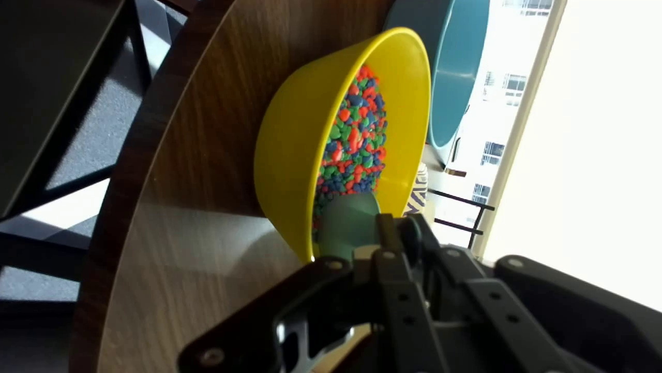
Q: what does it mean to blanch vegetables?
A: boil briefly, then chill in ice water
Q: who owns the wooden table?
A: can't tell from the photo
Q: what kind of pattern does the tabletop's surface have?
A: it has a brown wood grain pattern.
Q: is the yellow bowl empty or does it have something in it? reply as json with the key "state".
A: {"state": "has something in it"}
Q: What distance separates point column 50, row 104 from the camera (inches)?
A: Point column 50, row 104 sits about 21.5 inches away.
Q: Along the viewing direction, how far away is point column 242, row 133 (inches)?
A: Close to 8.9 inches.
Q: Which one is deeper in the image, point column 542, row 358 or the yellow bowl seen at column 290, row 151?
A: Farther: the yellow bowl seen at column 290, row 151
